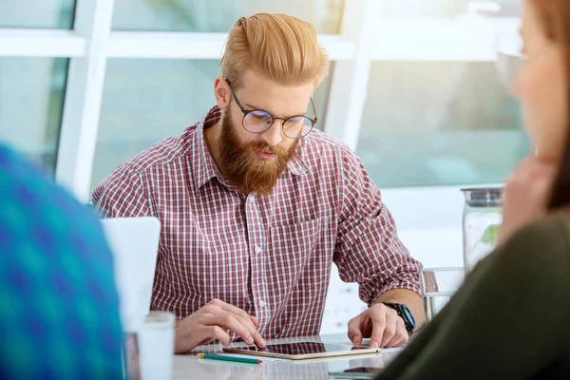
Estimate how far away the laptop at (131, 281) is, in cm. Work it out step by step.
Edge pixels: (113, 218), (136, 332)
Actual size across the line of sight ≈ 15.6 cm
Size in the image = √((136 − 113)² + (332 − 218)²) = 116 px
Focal length ≈ 1570 px
Depth = focal length × actual size / size in the image = 1570 × 15.6 / 116 = 211.1 cm
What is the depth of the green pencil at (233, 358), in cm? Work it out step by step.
Edge pixels: (197, 355), (262, 361)
Actual size across the line of sight ≈ 9.3 cm
Size in the image = √((262 − 197)² + (361 − 355)²) = 65 px
Depth = focal length × actual size / size in the image = 1570 × 9.3 / 65 = 224.6 cm
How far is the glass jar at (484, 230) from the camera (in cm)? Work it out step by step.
Edge pixels: (463, 188), (466, 274)
Actual size across the line of sight ≈ 11.9 cm
Size in the image = √((466 − 463)² + (274 − 188)²) = 86 px
Depth = focal length × actual size / size in the image = 1570 × 11.9 / 86 = 217.2 cm
